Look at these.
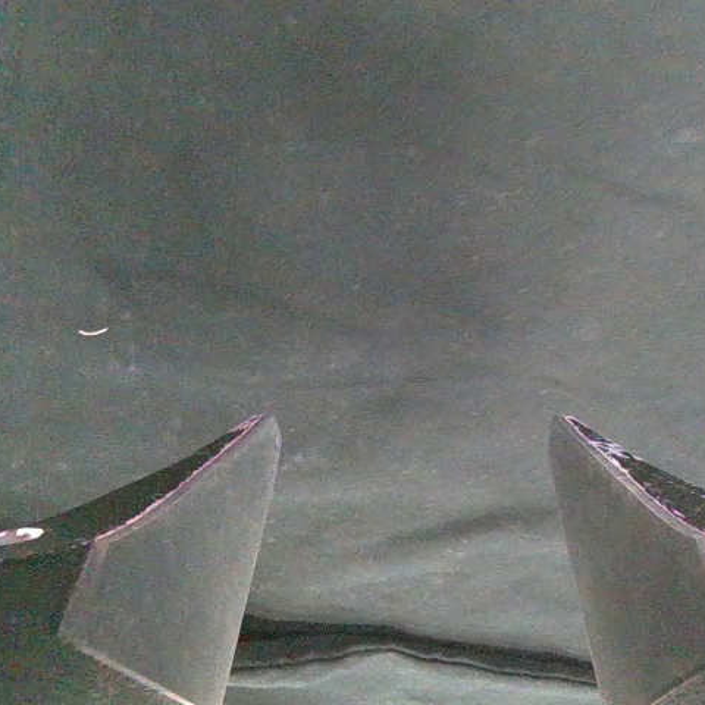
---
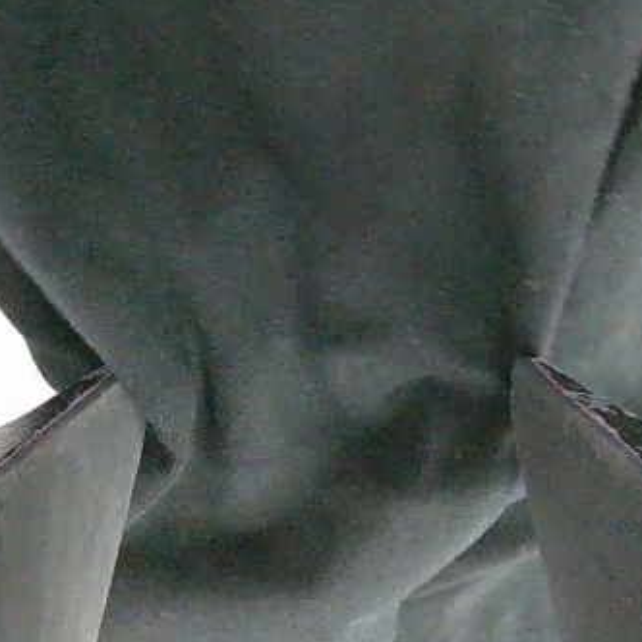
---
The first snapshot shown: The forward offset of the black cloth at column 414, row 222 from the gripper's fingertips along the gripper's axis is four centimetres.
